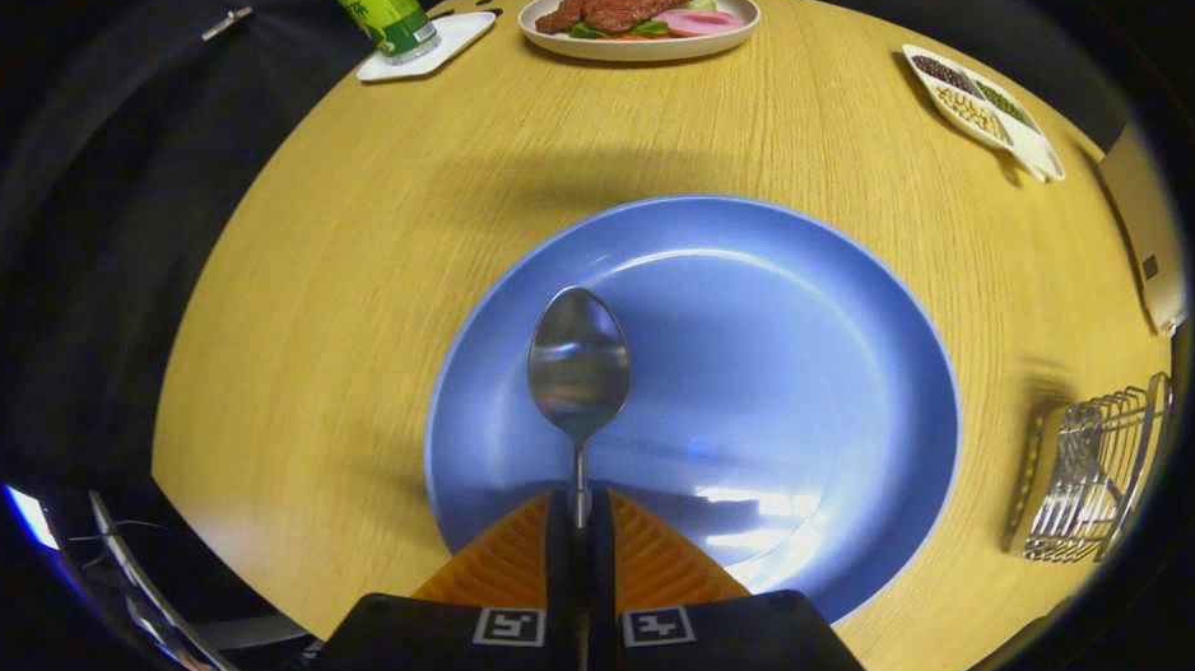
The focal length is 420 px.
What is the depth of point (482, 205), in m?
0.217
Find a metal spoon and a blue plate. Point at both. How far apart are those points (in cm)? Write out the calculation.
Metal spoon: at (579, 364), depth ≈ 15.6 cm
Blue plate: at (782, 434), depth ≈ 14.5 cm
Gap across the image ≈ 8.5 cm
Depth gap = 15.6 − 14.5 = 1.1 cm
Total distance = √(gap across the image² + depth gap²) = √(8.5² + 1.1²) = 8.6 cm
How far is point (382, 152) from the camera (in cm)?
25.8
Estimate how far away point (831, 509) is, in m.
0.131
